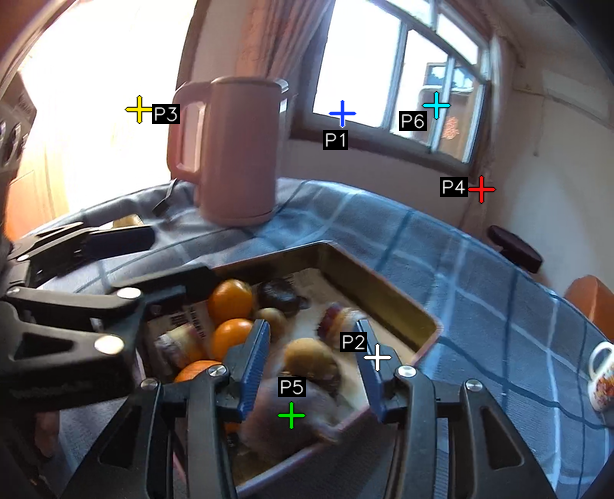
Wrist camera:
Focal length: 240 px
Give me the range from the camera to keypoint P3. 0.632 m
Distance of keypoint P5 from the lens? 0.087 m
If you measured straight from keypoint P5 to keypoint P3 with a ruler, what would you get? 1.149 m
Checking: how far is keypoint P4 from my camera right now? 1.685 m
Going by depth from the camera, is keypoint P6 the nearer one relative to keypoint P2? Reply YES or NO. NO
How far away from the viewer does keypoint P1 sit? 1.090 m
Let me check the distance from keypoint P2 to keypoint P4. 2.356 m
